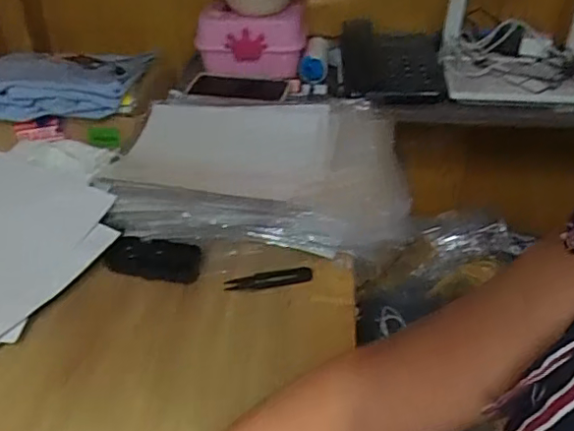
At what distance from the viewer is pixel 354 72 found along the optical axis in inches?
36.30

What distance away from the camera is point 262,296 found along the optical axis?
0.638 metres

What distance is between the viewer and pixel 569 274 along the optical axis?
0.838ft

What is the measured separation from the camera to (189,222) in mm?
680

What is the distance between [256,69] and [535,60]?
0.439 metres

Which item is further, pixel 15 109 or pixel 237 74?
pixel 237 74

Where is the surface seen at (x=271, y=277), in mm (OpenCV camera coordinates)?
(-18, 72, 656)

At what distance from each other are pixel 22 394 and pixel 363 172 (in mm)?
449

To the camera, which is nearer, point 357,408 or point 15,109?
point 357,408

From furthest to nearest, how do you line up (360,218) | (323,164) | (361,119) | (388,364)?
(361,119)
(323,164)
(360,218)
(388,364)

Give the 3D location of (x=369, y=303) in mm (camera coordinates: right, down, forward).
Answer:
(136, 146, 949)

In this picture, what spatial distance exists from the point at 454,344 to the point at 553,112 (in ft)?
2.154

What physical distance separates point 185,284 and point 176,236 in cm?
6.8

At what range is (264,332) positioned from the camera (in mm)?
601

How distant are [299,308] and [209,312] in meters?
0.099

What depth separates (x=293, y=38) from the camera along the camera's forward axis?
91.3 cm

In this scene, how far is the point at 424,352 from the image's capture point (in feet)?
1.128

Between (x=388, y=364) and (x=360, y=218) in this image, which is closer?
(x=388, y=364)

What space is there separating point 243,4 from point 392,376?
0.693 meters

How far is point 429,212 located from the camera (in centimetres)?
109.3

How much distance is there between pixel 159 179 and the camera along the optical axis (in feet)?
2.268

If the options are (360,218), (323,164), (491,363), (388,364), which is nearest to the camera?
(491,363)

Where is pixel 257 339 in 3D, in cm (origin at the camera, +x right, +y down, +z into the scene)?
(-3.2, 13.1, 59.5)
